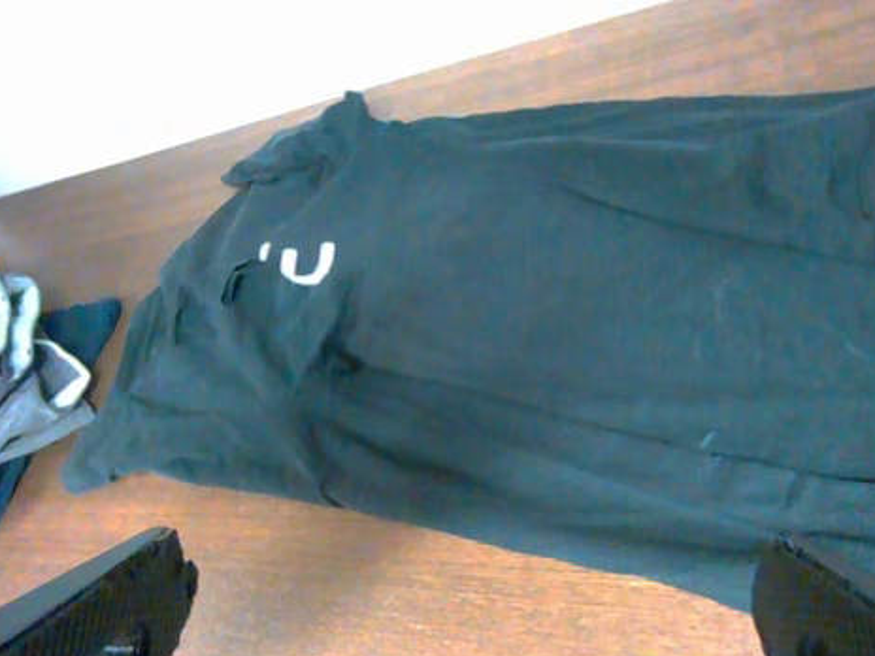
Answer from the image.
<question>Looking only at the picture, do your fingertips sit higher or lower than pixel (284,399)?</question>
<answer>In the picture, the fingertips appear lower than pixel (284,399).</answer>
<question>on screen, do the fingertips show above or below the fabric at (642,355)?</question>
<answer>The fingertips appear below the fabric at (642,355) in the picture.</answer>
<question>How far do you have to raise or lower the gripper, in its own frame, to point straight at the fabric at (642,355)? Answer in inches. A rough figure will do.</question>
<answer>The gripper should go 4 in down.</answer>
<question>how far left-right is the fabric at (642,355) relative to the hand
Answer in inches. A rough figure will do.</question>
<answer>Estimate: 4 in right.</answer>
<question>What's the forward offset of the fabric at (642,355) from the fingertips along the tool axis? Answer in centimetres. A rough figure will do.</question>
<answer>Approximately 29 cm.</answer>
